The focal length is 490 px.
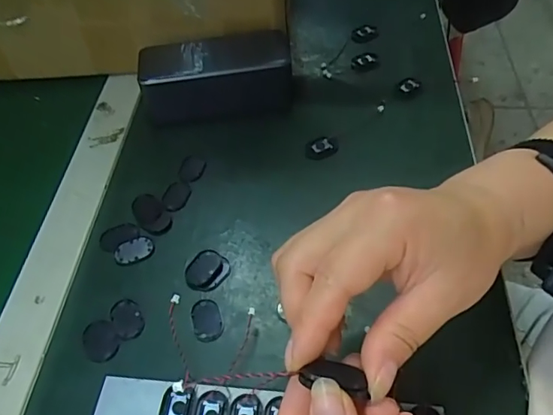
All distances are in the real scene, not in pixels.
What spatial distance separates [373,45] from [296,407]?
388 millimetres

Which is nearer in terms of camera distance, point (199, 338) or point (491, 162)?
point (491, 162)

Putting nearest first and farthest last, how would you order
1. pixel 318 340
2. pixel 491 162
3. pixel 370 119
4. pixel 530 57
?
1. pixel 318 340
2. pixel 491 162
3. pixel 370 119
4. pixel 530 57

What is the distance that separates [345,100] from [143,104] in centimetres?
18.0

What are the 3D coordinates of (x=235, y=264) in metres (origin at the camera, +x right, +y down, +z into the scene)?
(-0.029, 0.040, 0.344)

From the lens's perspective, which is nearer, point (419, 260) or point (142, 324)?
point (419, 260)

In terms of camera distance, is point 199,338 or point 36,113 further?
point 36,113

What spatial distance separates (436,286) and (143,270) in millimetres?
212

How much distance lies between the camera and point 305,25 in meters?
0.522

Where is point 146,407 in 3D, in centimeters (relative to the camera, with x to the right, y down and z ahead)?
(-7.6, 11.6, 28.3)

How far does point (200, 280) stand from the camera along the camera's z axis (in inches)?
13.19

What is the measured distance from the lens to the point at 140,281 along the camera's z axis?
33.8cm

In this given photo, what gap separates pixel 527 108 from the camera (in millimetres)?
1524

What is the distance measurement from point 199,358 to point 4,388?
0.394ft

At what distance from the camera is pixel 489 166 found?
27.2 cm

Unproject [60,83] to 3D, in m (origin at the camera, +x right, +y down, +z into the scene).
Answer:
(-0.214, -0.123, 0.484)

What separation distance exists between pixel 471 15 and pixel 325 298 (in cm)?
96.6

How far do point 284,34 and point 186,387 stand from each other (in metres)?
0.306

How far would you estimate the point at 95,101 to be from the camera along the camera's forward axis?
18.40 inches

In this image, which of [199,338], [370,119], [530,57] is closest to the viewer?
[199,338]

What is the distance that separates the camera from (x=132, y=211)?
377 millimetres

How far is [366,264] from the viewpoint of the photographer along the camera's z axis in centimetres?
19.7

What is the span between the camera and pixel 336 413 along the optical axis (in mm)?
188
